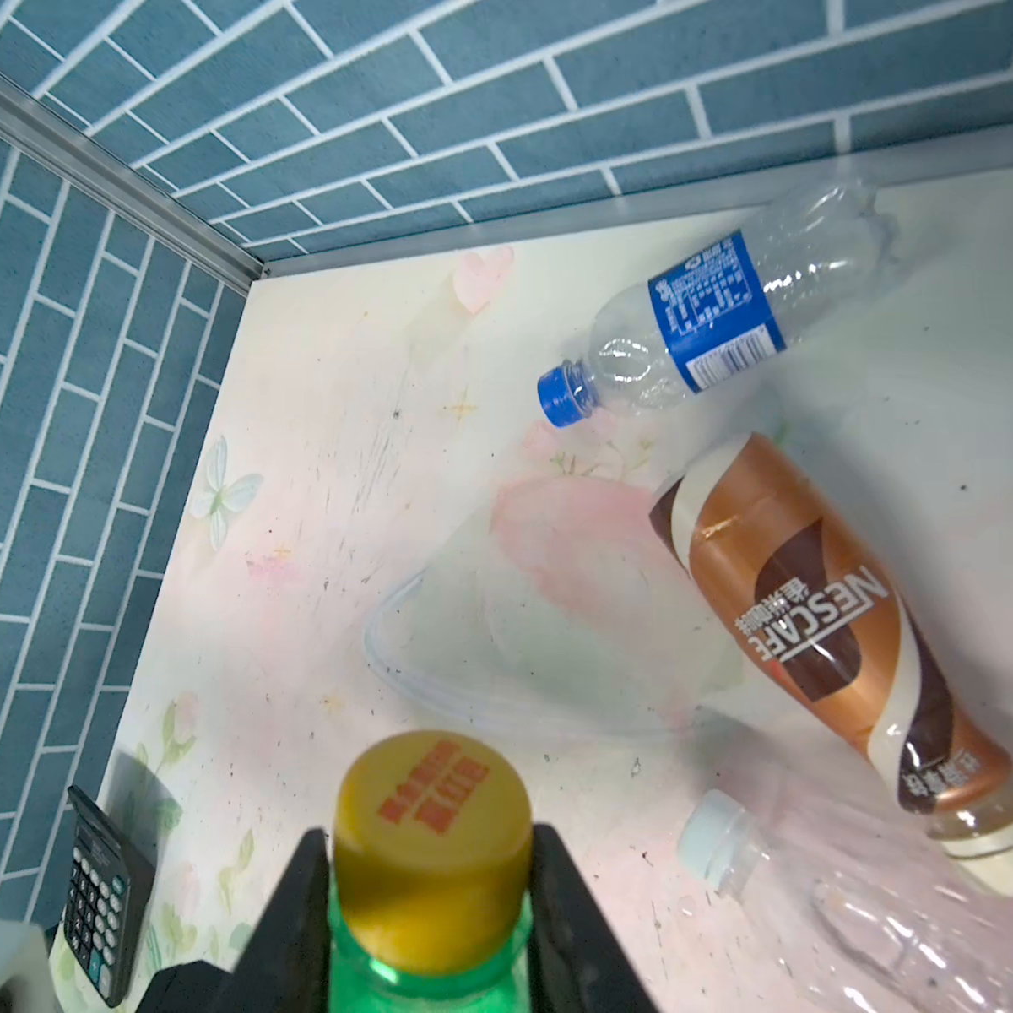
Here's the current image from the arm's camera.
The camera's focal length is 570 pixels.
**Question:** Is the blue-labelled bottle at x=692, y=325 under 3 cm wide? Write 1 for yes and 0 for no.
**Answer:** 0

**Question:** In this image, would the yellow cap at x=434, y=814 be right or left of the blue-labelled bottle at x=692, y=325?
**Answer:** left

**Question:** If you use the yellow cap at x=434, y=814 as a reference, is the brown bottle at x=799, y=588 on the left or the right in the photo?
**Answer:** right

**Question:** Destination is the blue-labelled bottle at x=692, y=325. Moving the yellow cap at x=434, y=814 there: closer to the camera or farther from the camera?
**Answer:** farther

**Question:** With the brown bottle at x=799, y=588 as the goal, is the required motion of the blue cap at x=557, y=385 to the left or to the right in the image?
**Answer:** right

**Question:** Image-space vertical direction needed to move the brown bottle at x=799, y=588 onto the blue cap at x=557, y=385: up or down?
**Answer:** up

